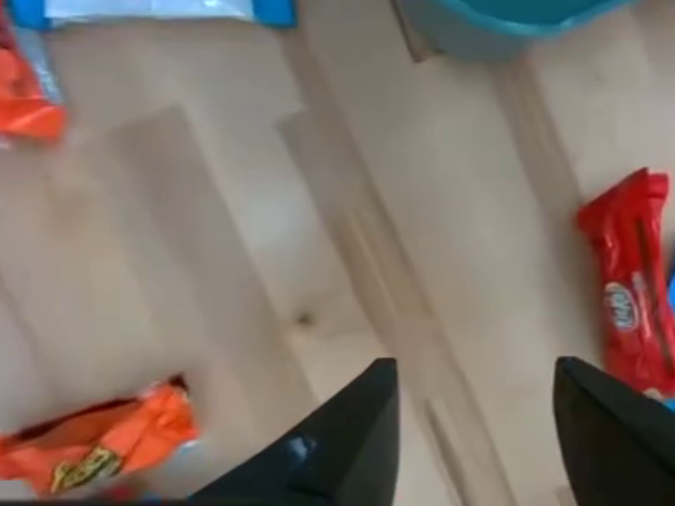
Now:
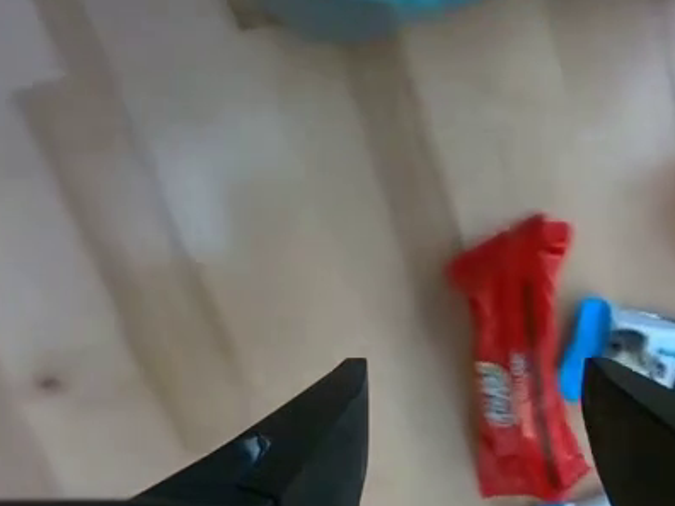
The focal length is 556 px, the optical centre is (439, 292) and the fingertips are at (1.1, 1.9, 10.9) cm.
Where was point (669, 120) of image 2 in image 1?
out of view
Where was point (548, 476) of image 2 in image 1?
[666, 370]
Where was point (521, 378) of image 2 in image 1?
[640, 292]
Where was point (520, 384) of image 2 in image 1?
[640, 297]
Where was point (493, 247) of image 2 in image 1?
[608, 198]
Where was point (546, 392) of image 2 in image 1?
[660, 304]
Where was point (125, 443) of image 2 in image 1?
[354, 362]
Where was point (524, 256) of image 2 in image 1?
[633, 201]
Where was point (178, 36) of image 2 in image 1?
[375, 72]
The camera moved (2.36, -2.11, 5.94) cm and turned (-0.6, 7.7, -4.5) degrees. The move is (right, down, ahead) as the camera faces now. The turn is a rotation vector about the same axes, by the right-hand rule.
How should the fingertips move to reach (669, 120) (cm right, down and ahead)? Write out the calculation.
In image 1: out of view, so can't triangulate
Depth by eye ≈ 17.5 cm
Right of the camera = (x - centre x) · depth / focal length = (669 - 439) · 17.5 / 556 = 7.2 cm
Down from the camera = (y - centre y) · depth / focal length = (120 - 292) · 17.5 / 556 = -5.4 cm
Offset = (right, down, depth) - fingertips = (7.2, -5.4, 17.5) - (1.1, 1.9, 10.9) = (6.1, -7.3, 6.6) cm
Between the fingers? no
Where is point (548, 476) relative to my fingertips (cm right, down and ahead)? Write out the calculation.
In image 1: (666, 370)
Lens distortion: small
Without the rotation = (666, 370) rotated by (0.6, -7.7, 4.5) degrees = (577, 375)
Disparity in y = 375 - 476 = -101 px
Pixels from centre = 375 - 292 = 83 px
Depth = (focal length · move down - pixels from centre · move ahead) / disparity = (556 · (-2.11) - 83 · 5.94) / (-101) = (-1173.16 - 493.02) / (-101) = -1666.18 / (-101) = 16.5 cm
Right of the camera = (x - centre x) · depth / focal length = (548 - 439) · 16.5 / 556 = 3.2 cm
Down from the camera = (y - centre y) · depth / focal length = (476 - 292) · 16.5 / 556 = 5.5 cm
Offset = (right, down, depth) - fingertips = (3.2, 5.5, 16.5) - (1.1, 1.9, 10.9) = (2.1, 3.6, 5.6) cm
Between the fingers? no
